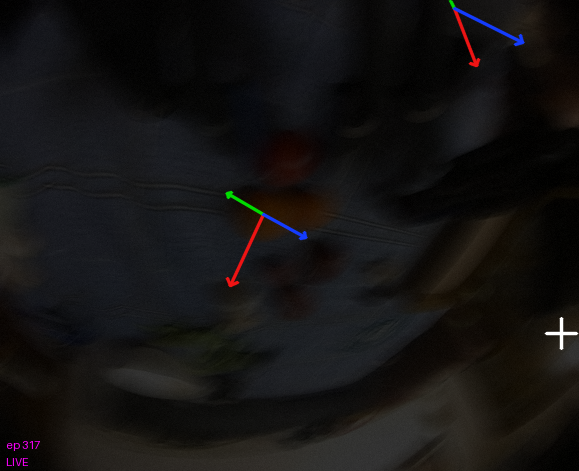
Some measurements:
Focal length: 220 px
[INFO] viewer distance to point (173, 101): 62 millimetres.
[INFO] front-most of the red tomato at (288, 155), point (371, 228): The red tomato at (288, 155).
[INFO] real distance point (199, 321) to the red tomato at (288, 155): 213 millimetres.
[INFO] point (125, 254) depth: 153 millimetres.
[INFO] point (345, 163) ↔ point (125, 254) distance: 197 millimetres.
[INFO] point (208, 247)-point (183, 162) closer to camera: Point (183, 162).
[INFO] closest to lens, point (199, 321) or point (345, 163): Point (345, 163).
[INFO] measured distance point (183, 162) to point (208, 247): 71 millimetres.
